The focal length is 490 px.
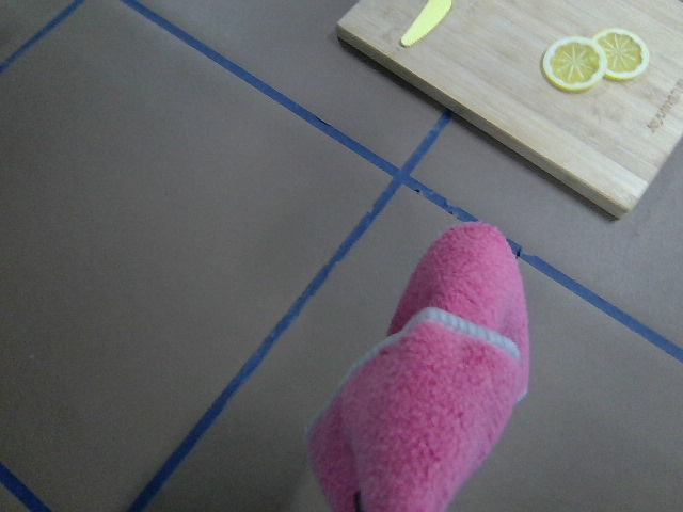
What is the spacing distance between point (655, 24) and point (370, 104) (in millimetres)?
296

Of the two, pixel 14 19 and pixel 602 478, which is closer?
pixel 602 478

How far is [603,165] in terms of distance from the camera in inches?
17.39

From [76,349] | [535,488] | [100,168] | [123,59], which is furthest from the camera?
[123,59]

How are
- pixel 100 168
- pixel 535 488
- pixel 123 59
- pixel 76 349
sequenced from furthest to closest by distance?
pixel 123 59
pixel 100 168
pixel 76 349
pixel 535 488

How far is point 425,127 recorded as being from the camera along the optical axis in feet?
1.552

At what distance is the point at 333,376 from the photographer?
0.404 metres

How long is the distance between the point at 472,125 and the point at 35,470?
0.477 m

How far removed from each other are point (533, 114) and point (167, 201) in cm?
34.8

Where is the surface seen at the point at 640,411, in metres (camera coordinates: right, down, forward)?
(0.238, 0.125, 0.392)

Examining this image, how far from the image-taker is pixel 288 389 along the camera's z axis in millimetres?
402

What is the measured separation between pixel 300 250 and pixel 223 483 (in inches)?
7.77

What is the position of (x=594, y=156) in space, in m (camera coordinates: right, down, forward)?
(0.227, -0.089, 0.445)

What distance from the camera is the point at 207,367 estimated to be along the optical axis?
408 millimetres

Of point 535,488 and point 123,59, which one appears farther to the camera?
point 123,59

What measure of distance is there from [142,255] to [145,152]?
0.104 m

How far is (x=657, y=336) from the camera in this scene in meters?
0.410

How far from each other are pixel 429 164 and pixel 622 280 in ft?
0.641

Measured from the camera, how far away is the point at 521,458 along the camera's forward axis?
383mm

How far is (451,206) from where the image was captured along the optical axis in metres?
0.448

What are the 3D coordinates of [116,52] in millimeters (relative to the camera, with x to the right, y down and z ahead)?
(-232, -207, 506)

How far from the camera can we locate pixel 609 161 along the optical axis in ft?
1.453

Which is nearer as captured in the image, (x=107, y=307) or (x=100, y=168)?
(x=107, y=307)
